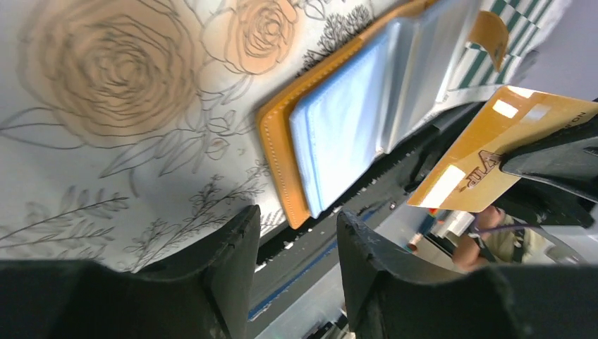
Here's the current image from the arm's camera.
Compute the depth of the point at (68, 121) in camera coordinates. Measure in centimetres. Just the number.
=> 6.9
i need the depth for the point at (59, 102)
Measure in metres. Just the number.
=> 0.066
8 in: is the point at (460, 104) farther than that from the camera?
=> yes
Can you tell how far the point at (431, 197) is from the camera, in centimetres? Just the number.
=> 17.9
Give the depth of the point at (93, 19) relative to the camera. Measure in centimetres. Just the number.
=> 6.2
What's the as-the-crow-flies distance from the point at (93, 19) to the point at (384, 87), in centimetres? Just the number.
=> 12.8
